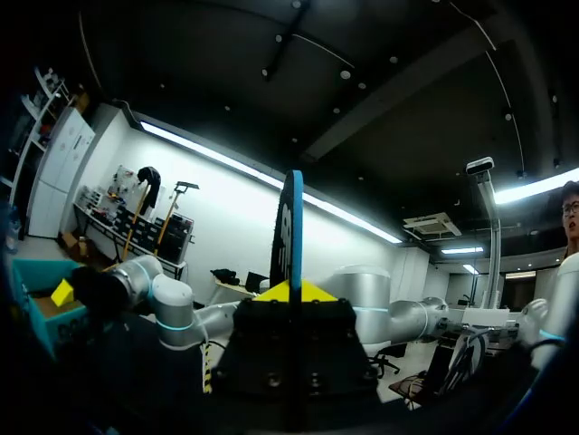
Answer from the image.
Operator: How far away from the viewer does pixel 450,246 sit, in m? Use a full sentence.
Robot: In camera coordinates, pixel 450,246 has a depth of 4.03 m.
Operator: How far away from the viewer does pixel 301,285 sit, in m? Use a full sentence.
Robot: In camera coordinates, pixel 301,285 has a depth of 0.10 m.
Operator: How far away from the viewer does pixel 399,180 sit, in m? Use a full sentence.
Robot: In camera coordinates, pixel 399,180 has a depth of 3.20 m.
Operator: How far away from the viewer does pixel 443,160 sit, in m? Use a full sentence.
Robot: In camera coordinates, pixel 443,160 has a depth of 2.23 m.
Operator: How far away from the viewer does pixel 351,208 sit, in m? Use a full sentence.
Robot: In camera coordinates, pixel 351,208 has a depth of 3.60 m.
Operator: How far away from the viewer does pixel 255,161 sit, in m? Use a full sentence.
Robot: In camera coordinates, pixel 255,161 has a depth of 3.05 m.
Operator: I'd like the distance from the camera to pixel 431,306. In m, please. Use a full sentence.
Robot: In this image, the depth of pixel 431,306 is roughly 0.38 m.
